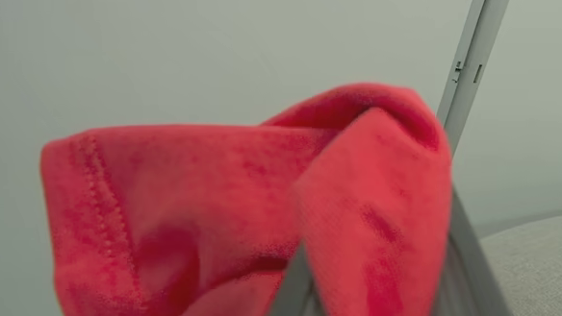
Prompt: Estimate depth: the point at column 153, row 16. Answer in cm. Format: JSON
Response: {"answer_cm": 50.5}

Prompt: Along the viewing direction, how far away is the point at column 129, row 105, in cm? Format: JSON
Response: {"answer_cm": 54.6}

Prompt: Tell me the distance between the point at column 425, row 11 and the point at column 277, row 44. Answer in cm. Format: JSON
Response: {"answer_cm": 23.5}

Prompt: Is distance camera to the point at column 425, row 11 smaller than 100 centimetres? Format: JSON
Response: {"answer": true}

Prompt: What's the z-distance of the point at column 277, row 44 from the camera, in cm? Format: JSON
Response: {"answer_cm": 57.7}

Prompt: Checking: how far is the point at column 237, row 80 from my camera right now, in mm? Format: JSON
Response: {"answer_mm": 580}

